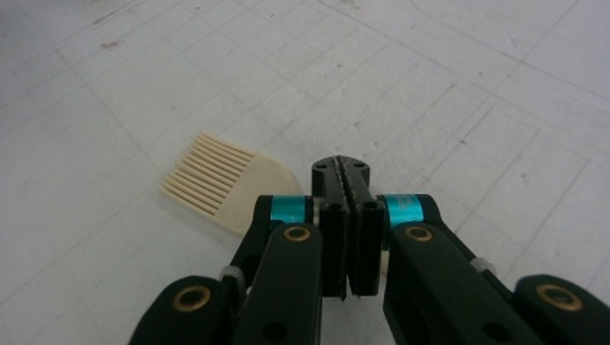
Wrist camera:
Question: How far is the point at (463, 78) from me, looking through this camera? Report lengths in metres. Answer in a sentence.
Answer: The distance from the camera to the point at (463, 78) is 0.142 metres.

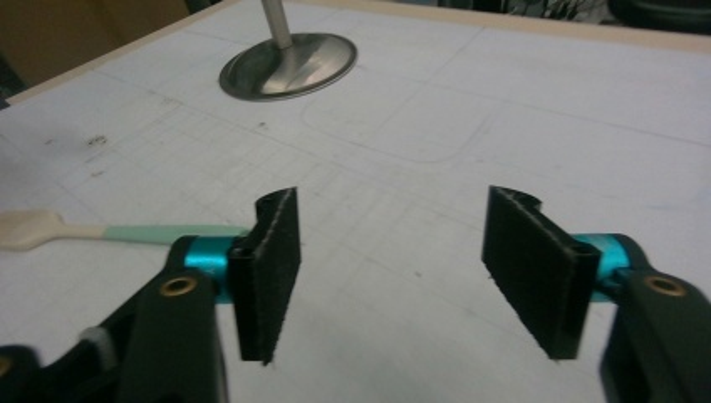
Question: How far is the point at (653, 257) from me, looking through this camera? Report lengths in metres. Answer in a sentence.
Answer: The distance from the camera to the point at (653, 257) is 0.178 metres.

